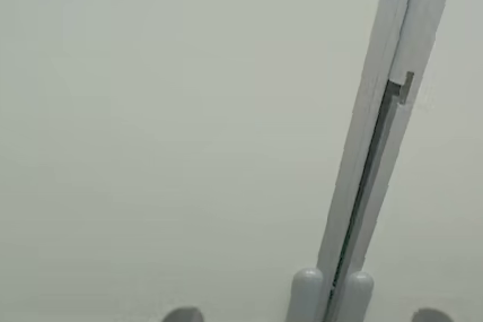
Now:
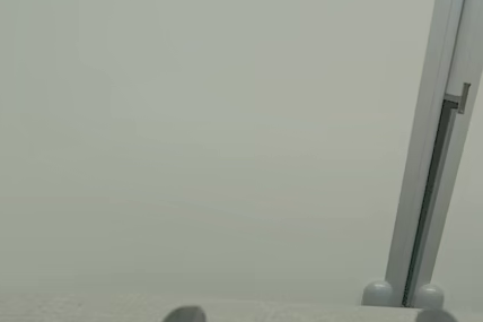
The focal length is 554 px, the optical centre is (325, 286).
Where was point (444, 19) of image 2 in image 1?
[391, 1]
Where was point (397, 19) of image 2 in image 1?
out of view
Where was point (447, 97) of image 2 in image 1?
[389, 85]
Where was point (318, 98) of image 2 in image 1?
[252, 78]
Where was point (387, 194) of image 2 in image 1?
[322, 182]
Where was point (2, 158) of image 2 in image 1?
out of view
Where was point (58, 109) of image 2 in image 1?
out of view
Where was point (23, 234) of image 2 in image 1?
out of view
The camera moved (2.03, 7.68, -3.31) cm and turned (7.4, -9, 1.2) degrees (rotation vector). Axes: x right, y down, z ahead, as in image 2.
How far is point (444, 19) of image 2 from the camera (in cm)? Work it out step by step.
Match in image 1: (391, 1)
Lens distortion: small
Without the rotation = (391, 1) rotated by (-7.4, 9, -1.2) degrees = (470, 77)
Parallax in y = 77 - 19 = 58 px
Pixels from centre = 77 - 286 = -209 px
Depth = (focal length * move down - pixels from centre * move ahead) / parallax = (554 * 7.68 - (-209) * (-3.31)) / 58 = (4254.72 - 691.79) / 58 = 3562.93 / 58 = 61.4 cm
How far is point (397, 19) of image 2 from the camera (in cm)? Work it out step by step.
Match in image 1: out of view, so can't triangulate
Depth ≈ 60.7 cm
